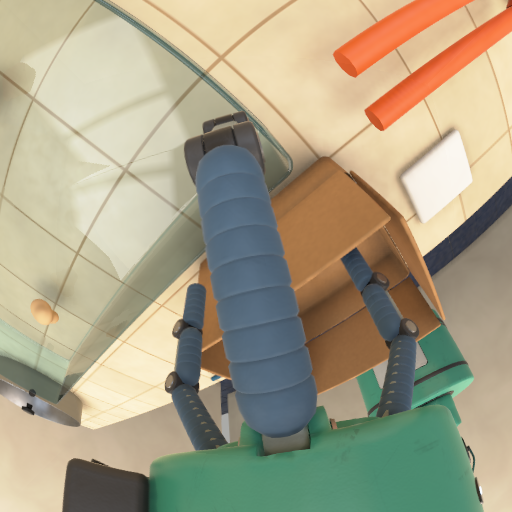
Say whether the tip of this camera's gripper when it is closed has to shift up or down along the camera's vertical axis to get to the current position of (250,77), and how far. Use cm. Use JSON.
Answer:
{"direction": "up", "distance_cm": 16.0}

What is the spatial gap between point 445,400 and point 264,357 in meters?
0.730

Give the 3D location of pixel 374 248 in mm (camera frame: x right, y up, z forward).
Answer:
(177, 11, 353)

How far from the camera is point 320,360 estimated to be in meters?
0.348

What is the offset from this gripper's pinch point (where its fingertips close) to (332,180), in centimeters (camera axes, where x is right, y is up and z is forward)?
(6.4, 5.2, 3.8)

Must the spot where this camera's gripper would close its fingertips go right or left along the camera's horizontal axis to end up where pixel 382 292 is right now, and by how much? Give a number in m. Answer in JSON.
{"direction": "right", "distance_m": 0.076}

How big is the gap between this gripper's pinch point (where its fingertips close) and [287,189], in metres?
0.119

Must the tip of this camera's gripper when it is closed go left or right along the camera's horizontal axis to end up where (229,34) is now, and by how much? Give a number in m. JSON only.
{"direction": "left", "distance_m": 0.029}

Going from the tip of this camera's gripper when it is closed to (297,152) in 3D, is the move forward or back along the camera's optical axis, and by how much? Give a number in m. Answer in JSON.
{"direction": "forward", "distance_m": 0.086}

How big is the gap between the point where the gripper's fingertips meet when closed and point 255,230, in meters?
0.130

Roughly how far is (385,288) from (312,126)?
18.6 cm

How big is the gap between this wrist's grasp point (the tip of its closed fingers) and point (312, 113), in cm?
15.7

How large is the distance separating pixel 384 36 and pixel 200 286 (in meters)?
0.238

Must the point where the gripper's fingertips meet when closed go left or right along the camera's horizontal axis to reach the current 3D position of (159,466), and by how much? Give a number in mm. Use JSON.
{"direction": "left", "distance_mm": 26}

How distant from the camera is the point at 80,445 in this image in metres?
1.049

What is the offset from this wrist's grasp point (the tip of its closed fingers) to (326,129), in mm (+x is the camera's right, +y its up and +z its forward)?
(73, 122, 71)

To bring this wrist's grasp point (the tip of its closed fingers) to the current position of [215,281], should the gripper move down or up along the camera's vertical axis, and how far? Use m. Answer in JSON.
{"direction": "down", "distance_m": 0.020}

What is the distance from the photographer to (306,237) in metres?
0.196

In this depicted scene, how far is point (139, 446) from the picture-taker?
1362 mm

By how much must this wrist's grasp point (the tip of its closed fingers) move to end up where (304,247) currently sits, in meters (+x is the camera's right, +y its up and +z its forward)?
(0.033, -0.009, 0.016)
